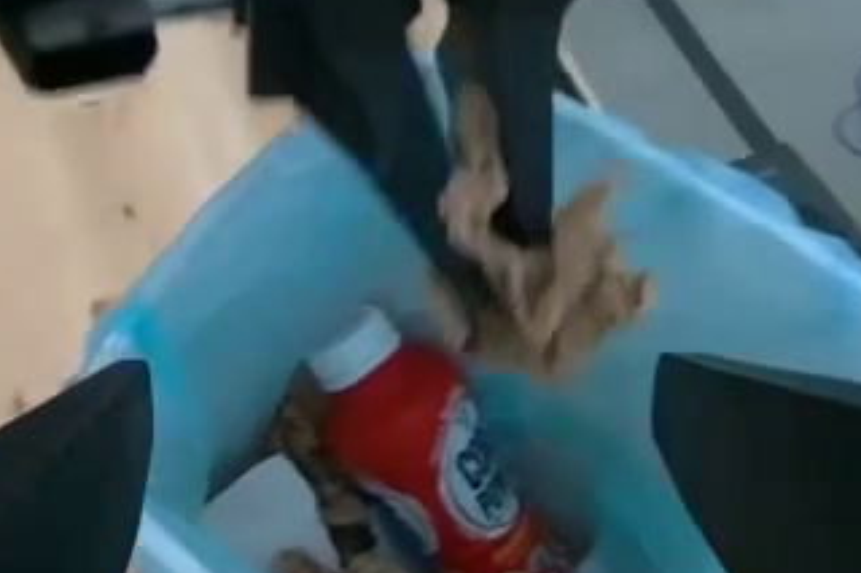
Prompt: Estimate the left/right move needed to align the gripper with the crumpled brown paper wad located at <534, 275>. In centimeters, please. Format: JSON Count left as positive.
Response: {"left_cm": -3.6}

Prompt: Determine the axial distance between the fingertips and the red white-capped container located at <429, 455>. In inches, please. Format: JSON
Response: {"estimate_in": 8.6}

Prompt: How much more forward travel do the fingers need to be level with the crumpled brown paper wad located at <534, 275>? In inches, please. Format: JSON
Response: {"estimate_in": 3.1}

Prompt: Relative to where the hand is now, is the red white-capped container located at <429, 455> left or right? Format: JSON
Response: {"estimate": "right"}

